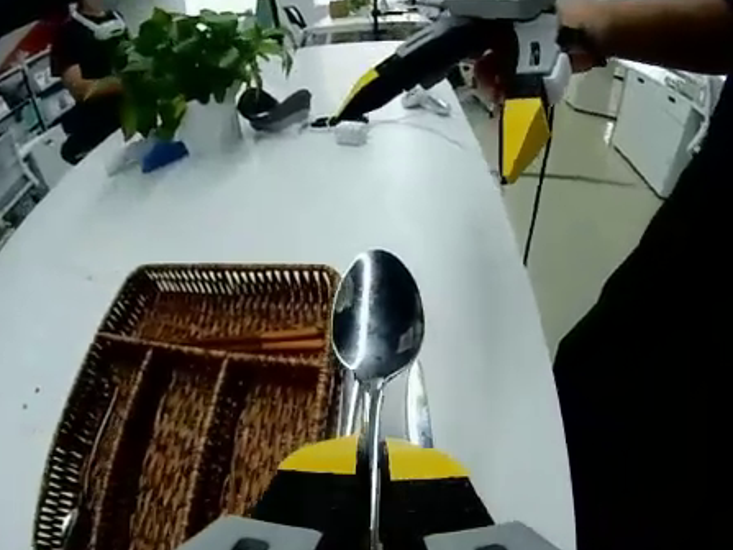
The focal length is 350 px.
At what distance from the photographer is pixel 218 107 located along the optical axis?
1.913ft

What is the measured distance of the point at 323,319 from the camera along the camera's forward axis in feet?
1.08

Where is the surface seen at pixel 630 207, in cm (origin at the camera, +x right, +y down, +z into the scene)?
(157.9, -40.0, 160.6)

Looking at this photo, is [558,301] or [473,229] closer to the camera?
[473,229]

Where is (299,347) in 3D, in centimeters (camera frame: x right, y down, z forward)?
(-5.9, 6.4, 29.8)

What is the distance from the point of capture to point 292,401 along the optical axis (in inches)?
10.66

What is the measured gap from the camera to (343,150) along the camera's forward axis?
1.907 feet

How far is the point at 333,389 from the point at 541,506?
189mm

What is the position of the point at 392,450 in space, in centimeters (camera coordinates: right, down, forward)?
(0.8, 5.5, 9.8)

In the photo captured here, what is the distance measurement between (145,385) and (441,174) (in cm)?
47.2

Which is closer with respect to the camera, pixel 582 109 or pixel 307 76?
pixel 307 76

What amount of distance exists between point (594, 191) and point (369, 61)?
1.53 meters

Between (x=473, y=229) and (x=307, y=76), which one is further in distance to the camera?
(x=307, y=76)

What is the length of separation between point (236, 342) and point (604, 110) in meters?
3.74

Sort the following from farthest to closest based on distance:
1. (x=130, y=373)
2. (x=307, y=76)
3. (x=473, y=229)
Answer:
(x=307, y=76), (x=473, y=229), (x=130, y=373)

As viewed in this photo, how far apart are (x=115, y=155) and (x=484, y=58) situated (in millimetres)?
996

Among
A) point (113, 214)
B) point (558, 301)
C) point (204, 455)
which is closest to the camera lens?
point (204, 455)

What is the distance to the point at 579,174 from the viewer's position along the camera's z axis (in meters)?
1.84

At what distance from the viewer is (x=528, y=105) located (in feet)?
0.48

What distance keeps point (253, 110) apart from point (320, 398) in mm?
640

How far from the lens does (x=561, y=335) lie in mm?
1135

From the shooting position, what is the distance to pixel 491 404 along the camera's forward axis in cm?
26.1

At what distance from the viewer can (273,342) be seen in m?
0.31
